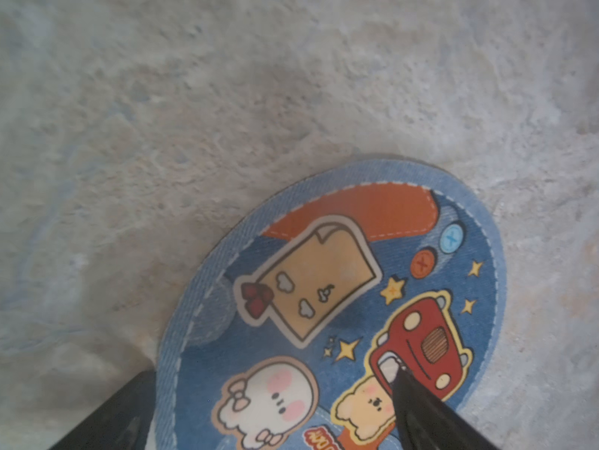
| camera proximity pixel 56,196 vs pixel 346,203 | pixel 56,196 |
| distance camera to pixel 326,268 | 9.7 cm |
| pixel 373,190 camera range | 9.6 cm |
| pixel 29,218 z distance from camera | 6.1 cm |
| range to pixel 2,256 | 6.0 cm |
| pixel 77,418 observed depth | 7.7 cm |
